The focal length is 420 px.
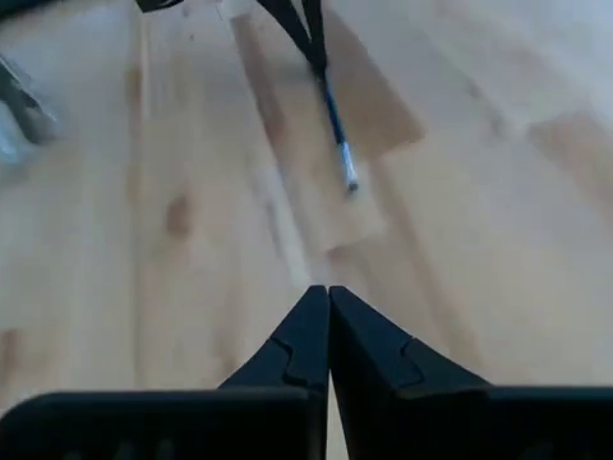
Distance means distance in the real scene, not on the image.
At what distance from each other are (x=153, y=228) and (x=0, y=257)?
0.362 feet

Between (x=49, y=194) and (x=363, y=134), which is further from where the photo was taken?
(x=49, y=194)

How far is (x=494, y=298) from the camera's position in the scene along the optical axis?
175mm

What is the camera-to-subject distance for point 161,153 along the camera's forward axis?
0.28m

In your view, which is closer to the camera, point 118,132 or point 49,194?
point 49,194

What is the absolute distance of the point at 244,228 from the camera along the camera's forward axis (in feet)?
0.75

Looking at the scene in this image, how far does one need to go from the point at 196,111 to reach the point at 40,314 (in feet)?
0.56

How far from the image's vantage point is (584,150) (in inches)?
8.19

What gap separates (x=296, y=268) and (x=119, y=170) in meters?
0.16

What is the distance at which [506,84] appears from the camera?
0.25 m

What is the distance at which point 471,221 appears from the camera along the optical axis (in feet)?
0.65

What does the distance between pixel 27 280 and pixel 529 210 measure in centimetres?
28.0

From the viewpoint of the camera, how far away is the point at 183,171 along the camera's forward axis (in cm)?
26.8

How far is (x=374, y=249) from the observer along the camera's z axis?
201 millimetres

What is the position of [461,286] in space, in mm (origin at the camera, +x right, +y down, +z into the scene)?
(67, 25, 181)

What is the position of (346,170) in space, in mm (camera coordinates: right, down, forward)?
(23, -34, 236)

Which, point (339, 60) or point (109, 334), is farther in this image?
point (339, 60)

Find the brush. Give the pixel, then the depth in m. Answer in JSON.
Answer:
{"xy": [336, 123], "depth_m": 0.259}
